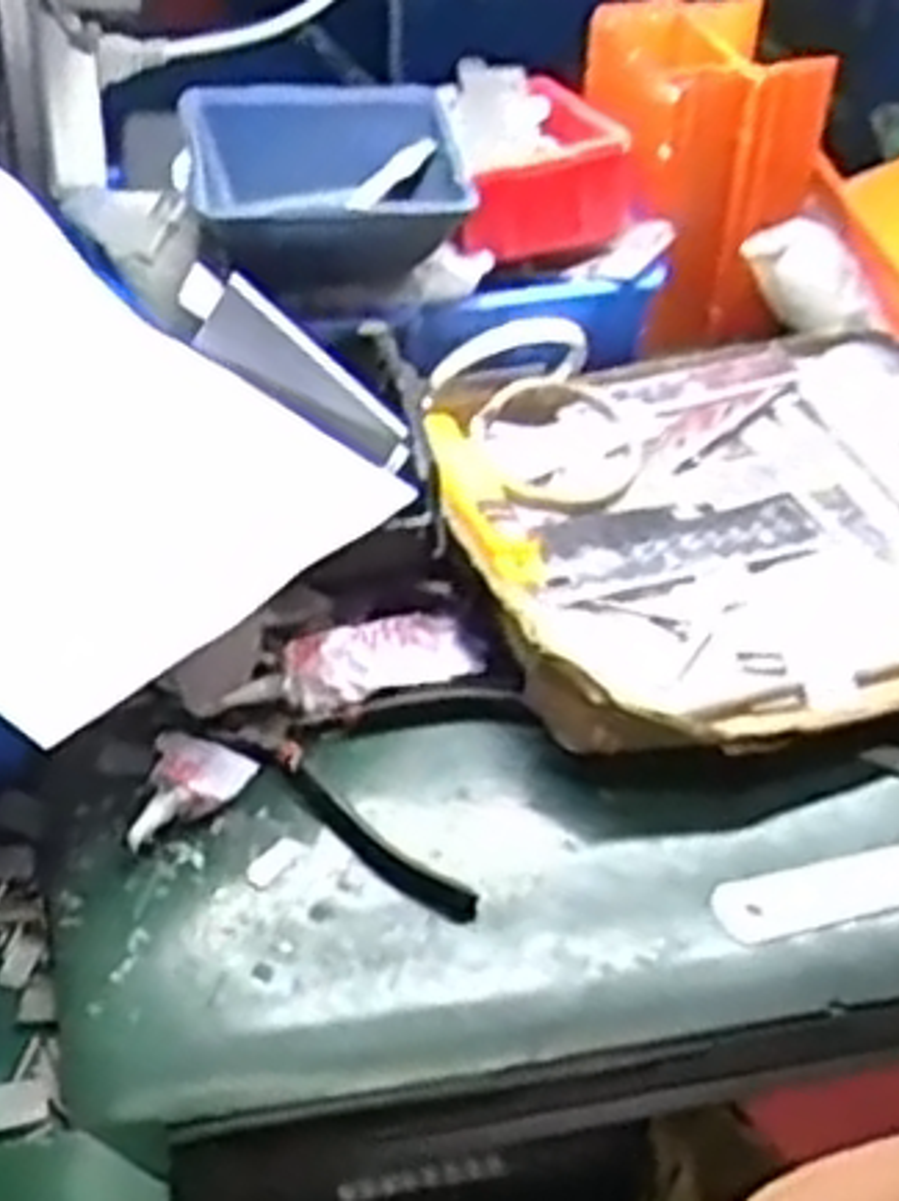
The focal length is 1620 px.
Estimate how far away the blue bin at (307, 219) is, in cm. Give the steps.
Edge pixels: (189, 189), (475, 190)
Physical size ≈ 14.9 cm
Apparent size = √((475 − 189)² + (190 − 189)²) = 286 px
Depth = focal length × physical size ÷ apparent size = 1620 × 14.9 ÷ 286 = 84.4 cm
